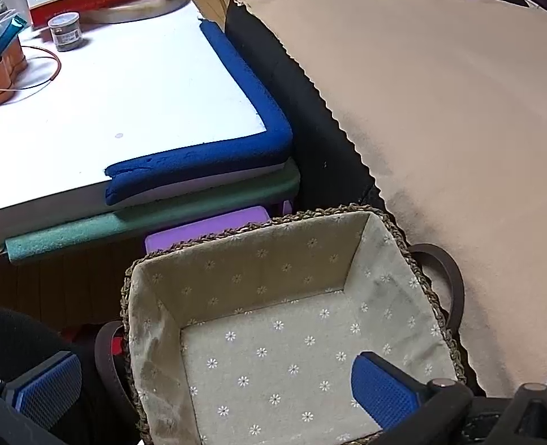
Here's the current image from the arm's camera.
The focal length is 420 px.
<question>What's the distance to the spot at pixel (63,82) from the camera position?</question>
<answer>21.3in</answer>
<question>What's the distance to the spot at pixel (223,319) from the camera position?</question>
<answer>14.9in</answer>
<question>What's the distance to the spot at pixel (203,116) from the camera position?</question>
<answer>19.1in</answer>
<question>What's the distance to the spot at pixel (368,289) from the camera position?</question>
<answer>14.4in</answer>
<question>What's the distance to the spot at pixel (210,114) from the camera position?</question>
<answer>19.3in</answer>
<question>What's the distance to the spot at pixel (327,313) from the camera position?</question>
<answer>15.2in</answer>
